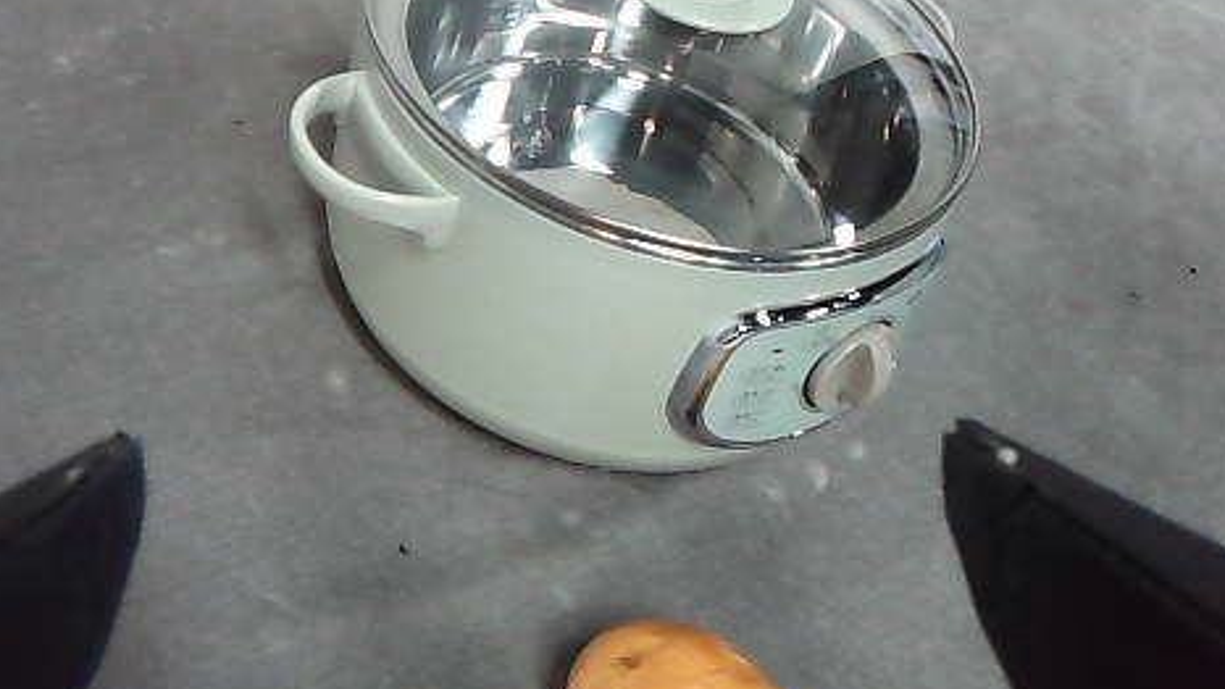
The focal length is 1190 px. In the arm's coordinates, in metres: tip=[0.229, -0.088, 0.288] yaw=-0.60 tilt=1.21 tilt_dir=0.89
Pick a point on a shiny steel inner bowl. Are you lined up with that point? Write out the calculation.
Shiny steel inner bowl: at (658, 130)
Spot straight below the gripper: below the picture
Error right in the picture ≈ 0.098 m
Error up in the picture ≈ 0.367 m
Picture right, in the arm's axes = (cos(yaw), sin(yaw)) = (cos(-0.60), sin(-0.60)) = (0.825, -0.565)
Picture up, in the arm's axes = (-sin(yaw), cos(yaw)) = (0.565, 0.825)
Move = error right · picture right + error up · picture up = 0.098 · (0.825, -0.565) + 0.367 · (0.565, 0.825) = (0.288, 0.247) m
New position = tip + move = (0.229, -0.088) + (0.288, 0.247) = (0.517, 0.159) m
Length of the move = √(0.288² + 0.247²) = 0.379 m
Lined up (within 0.02 m)? 0.379 ≥ 0.02, so no
